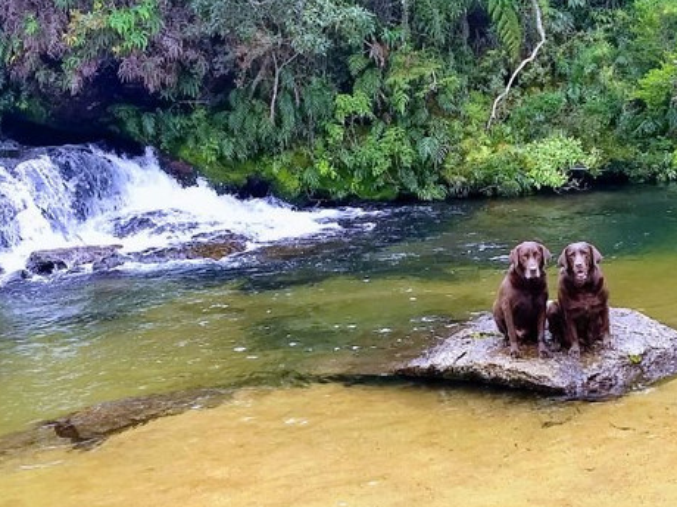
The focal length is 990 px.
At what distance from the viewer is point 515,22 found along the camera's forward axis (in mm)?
16523

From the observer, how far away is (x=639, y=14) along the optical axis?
53.8 feet

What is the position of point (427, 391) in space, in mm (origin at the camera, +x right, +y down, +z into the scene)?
(617, 943, 6777)

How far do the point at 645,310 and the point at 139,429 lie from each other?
4506 millimetres

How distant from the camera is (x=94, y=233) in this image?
14493mm

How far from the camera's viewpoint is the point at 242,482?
5.45 metres

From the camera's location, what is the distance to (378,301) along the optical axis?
31.9 ft

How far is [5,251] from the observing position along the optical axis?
13.6 m

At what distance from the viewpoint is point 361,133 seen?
16.1 meters

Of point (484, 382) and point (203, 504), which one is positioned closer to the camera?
point (203, 504)

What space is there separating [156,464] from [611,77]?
12267mm

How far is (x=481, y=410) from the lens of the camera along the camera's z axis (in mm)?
6288

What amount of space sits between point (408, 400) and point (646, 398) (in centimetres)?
155

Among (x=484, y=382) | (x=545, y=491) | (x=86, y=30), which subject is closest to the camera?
(x=545, y=491)

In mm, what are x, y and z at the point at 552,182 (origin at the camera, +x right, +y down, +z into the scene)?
(3333, -1110, 15204)

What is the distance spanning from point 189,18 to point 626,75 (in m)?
7.23

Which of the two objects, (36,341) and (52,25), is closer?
(36,341)

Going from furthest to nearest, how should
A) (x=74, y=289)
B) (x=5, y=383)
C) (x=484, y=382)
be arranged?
1. (x=74, y=289)
2. (x=5, y=383)
3. (x=484, y=382)

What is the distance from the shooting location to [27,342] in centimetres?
946

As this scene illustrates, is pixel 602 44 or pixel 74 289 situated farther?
pixel 602 44

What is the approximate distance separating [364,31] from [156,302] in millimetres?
7032

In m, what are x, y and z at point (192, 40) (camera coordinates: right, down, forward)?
(-2.31, -3.38, 15.86)

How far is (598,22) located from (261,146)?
20.6ft
